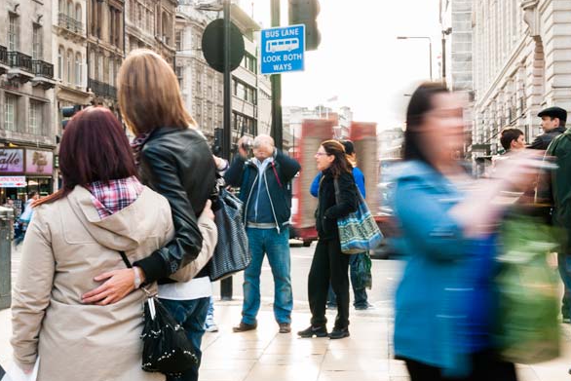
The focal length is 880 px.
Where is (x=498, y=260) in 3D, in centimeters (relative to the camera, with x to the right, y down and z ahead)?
(69, 23, 282)

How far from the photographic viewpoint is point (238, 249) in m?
3.70

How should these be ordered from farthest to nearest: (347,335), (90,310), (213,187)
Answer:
1. (347,335)
2. (213,187)
3. (90,310)

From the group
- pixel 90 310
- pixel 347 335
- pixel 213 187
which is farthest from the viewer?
pixel 347 335

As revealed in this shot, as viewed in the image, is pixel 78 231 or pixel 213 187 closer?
pixel 78 231

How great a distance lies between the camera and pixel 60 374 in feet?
9.36

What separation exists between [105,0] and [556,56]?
37.2 meters

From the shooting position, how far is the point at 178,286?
3291 mm

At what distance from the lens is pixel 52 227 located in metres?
2.85

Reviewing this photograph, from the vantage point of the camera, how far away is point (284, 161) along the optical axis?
28.3 feet

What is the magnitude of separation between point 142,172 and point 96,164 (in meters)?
0.27

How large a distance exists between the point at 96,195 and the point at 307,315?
7.36 m

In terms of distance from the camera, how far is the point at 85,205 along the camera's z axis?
2.85 metres

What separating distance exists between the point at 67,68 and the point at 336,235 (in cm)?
4650

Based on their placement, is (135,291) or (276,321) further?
(276,321)

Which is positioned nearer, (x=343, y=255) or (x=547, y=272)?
(x=547, y=272)

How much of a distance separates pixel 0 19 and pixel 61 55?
8.19 m

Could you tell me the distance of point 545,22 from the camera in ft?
99.4

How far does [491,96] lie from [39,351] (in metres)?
53.8

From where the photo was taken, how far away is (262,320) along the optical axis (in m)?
9.52

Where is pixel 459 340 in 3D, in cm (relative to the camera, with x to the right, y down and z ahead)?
(57, 49, 286)

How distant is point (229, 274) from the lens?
3601 millimetres

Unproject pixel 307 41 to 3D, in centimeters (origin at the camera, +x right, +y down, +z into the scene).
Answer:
(27, -186, 1100)
